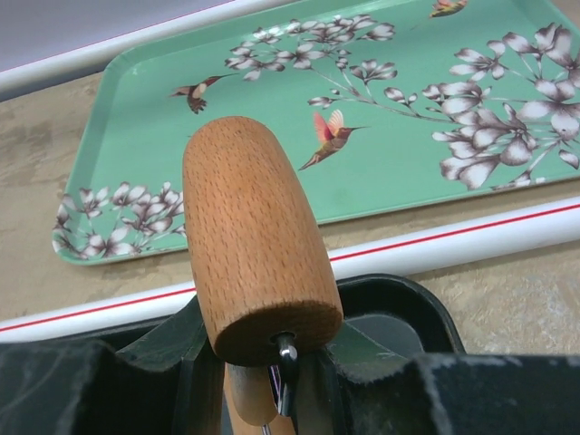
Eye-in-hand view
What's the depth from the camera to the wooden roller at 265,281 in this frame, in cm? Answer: 7.7 cm
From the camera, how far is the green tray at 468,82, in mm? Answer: 328 mm
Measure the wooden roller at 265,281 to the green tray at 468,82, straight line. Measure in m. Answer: 0.329 m
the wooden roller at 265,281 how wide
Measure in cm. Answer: 3.0 cm
